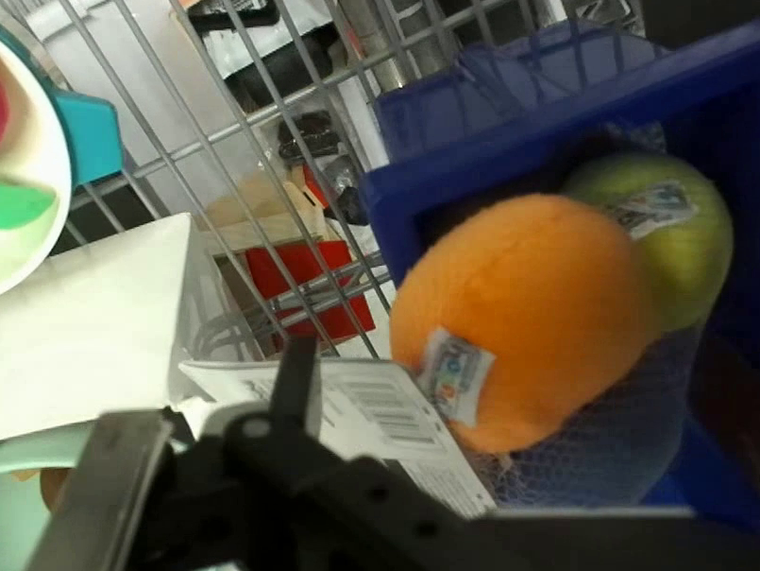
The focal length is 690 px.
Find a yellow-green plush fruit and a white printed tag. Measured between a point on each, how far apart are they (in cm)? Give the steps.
Yellow-green plush fruit: at (682, 247), depth ≈ 18.6 cm
White printed tag: at (458, 374), depth ≈ 17.3 cm
Difference in the image plane ≈ 6.9 cm
Depth difference = 18.6 - 17.3 = 1.3 cm
Total distance = sqrt(difference in the image plane^2 + depth difference^2) = sqrt(6.9^2 + 1.3^2) = 7.0 cm
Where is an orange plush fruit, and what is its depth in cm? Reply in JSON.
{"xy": [530, 313], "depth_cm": 16.7}
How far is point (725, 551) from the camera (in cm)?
8.4
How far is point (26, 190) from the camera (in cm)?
30.6
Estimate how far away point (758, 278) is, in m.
0.240
